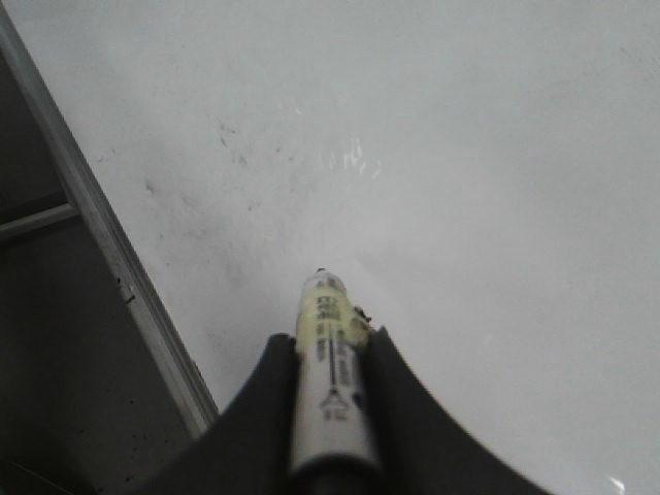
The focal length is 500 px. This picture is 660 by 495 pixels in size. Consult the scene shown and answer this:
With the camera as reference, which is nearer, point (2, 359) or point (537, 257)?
point (537, 257)

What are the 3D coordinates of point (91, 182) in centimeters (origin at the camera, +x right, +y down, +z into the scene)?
(-14.8, -3.3, 31.1)

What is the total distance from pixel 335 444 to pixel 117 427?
1066 mm

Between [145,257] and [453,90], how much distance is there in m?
0.186

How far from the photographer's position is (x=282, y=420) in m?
0.080

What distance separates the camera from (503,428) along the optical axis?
0.628 ft

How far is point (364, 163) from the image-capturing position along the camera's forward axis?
0.751 ft

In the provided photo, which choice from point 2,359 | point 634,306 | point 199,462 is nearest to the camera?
point 199,462

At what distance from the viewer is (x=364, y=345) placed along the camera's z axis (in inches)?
4.22

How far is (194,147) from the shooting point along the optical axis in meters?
0.277

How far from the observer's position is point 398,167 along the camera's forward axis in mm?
221

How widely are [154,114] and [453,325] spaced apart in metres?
0.206

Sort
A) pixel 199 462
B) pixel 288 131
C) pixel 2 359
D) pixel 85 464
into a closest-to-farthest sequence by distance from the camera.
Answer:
pixel 199 462
pixel 288 131
pixel 85 464
pixel 2 359

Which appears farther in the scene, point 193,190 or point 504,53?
point 193,190

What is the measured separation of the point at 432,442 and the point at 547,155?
0.150 meters

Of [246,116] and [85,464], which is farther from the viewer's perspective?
[85,464]

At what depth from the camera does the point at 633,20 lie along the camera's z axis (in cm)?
18.4

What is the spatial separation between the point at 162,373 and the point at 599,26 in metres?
0.251

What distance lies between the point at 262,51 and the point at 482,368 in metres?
0.187

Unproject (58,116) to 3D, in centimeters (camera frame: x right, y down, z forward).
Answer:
(-18.1, -7.9, 33.4)

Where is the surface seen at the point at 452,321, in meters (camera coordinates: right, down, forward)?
(0.048, 0.034, 0.204)

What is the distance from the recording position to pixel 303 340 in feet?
0.378

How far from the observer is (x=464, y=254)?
0.204 metres
